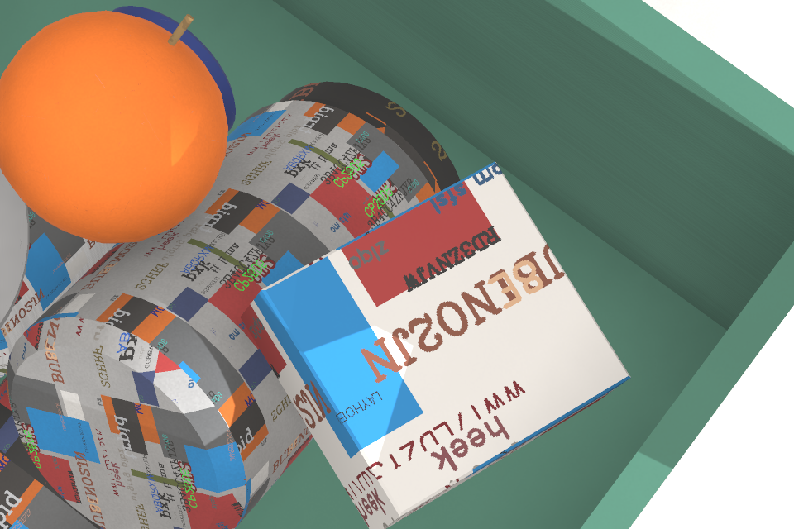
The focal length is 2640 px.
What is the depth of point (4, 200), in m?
0.798
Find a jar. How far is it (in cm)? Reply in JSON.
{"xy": [171, 337], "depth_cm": 75.9}
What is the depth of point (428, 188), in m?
0.840
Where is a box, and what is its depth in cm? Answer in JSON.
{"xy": [432, 346], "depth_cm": 75.4}
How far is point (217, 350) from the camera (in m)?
0.764
